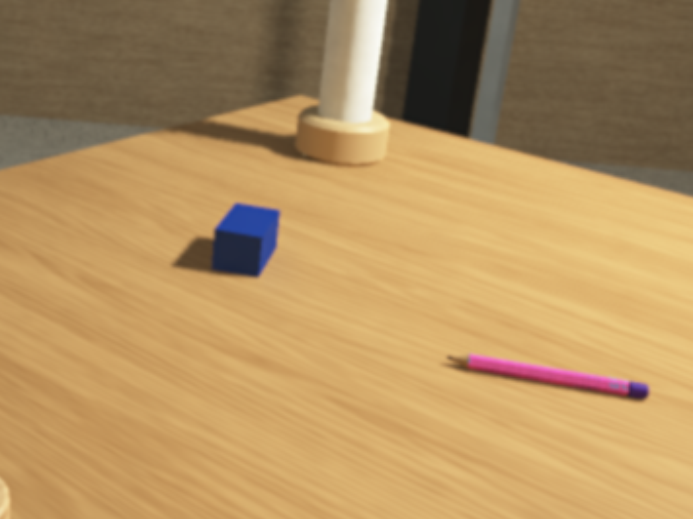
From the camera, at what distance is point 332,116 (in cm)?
79.0

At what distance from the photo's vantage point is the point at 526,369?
0.495 metres

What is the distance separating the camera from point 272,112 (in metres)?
0.928

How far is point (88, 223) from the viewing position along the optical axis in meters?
0.611

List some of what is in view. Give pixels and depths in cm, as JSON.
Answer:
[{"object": "pencil", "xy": [553, 375], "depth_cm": 49.4}, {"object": "block", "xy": [244, 240], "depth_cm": 55.9}]

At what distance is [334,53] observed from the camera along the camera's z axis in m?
0.772

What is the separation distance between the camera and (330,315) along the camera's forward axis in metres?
0.535

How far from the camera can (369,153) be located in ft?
2.599
